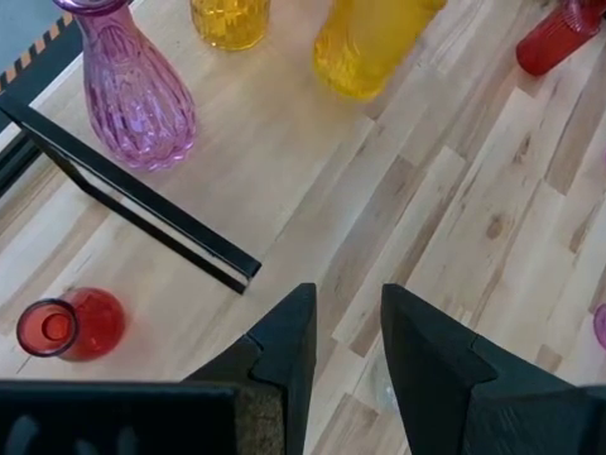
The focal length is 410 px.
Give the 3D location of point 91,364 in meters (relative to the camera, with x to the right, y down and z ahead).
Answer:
(-0.205, 0.133, 0.399)

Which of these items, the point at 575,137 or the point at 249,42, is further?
the point at 575,137

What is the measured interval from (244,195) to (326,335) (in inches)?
8.08

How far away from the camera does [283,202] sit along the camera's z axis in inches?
12.39

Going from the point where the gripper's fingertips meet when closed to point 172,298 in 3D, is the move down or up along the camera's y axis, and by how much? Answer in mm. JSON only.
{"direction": "down", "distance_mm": 54}

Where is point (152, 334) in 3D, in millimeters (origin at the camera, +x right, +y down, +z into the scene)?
(-152, 107, 415)

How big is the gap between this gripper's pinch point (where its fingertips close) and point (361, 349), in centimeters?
35.8

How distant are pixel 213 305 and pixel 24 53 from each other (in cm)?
131.0

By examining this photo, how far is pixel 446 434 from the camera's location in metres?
0.067

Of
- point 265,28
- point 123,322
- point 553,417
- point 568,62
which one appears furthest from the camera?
point 568,62

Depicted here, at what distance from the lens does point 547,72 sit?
1.872 ft

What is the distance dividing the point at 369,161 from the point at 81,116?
31.0 cm

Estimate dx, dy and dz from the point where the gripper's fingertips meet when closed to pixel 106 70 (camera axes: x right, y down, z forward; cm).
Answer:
(-11.9, -10.5, 11.4)

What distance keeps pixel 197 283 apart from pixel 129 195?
7.21 inches

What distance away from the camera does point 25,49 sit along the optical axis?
1295mm

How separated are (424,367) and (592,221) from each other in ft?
1.912

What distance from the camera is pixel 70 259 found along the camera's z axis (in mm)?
418

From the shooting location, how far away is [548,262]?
0.505 m

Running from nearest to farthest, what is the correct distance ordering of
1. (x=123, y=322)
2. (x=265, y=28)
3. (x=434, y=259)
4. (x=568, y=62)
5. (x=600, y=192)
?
(x=265, y=28) < (x=123, y=322) < (x=434, y=259) < (x=600, y=192) < (x=568, y=62)

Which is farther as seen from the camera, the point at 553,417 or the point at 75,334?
the point at 75,334

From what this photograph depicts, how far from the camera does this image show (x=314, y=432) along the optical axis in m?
0.419

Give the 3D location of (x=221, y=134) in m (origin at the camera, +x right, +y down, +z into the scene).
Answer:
(-0.063, -0.072, 0.318)

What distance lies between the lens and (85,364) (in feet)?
1.304

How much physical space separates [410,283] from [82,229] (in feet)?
1.182

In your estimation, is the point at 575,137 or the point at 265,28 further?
the point at 575,137

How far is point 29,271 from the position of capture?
1.344ft

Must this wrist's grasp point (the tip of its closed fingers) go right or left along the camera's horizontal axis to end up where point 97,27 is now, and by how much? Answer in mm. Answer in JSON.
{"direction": "left", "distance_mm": 111}
